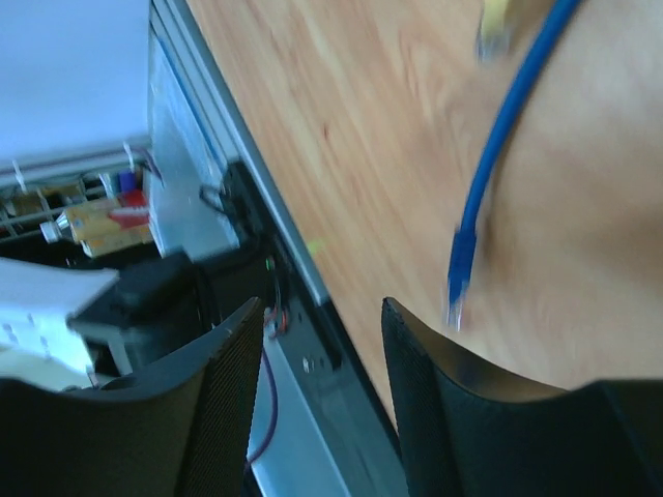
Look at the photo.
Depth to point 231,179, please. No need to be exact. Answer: ~36 cm
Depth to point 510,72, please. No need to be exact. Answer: ~14 cm
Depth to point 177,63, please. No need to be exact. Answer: ~40 cm
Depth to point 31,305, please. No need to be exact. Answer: ~28 cm
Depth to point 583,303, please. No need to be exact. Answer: ~15 cm
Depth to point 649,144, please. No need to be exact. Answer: ~11 cm
